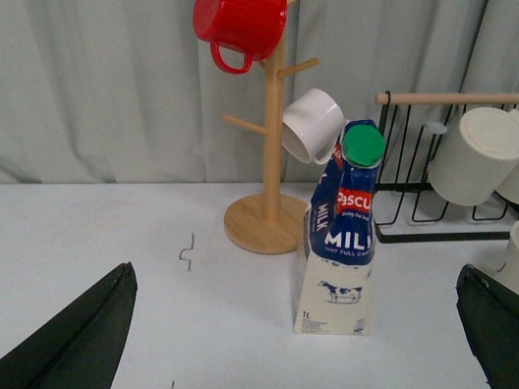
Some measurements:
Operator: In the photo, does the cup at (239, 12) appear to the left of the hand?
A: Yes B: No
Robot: A
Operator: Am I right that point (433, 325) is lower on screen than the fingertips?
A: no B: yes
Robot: B
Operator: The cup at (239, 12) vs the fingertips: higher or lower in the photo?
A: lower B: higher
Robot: B
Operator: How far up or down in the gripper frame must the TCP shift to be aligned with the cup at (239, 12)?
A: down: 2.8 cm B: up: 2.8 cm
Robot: B
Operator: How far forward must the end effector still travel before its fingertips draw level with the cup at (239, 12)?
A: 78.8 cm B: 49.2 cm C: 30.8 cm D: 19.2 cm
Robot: C
